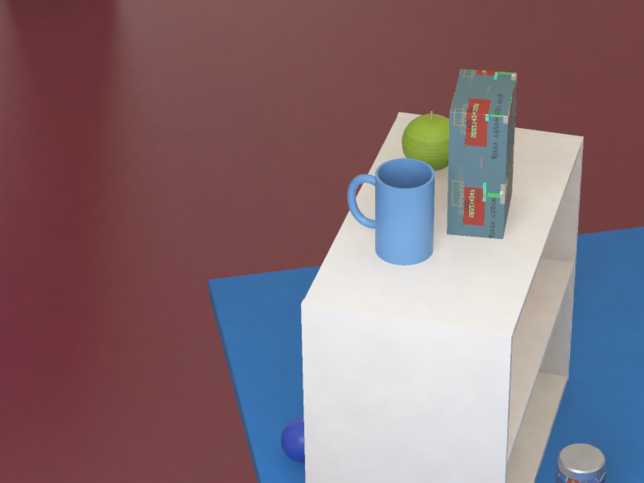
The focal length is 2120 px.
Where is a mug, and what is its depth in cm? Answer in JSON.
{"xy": [400, 210], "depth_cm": 234.1}
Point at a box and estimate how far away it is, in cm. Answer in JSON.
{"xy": [480, 153], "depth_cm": 236.3}
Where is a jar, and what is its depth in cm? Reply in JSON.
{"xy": [580, 464], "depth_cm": 251.8}
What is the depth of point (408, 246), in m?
2.367
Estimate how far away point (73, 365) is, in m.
4.287
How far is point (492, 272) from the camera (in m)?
2.367
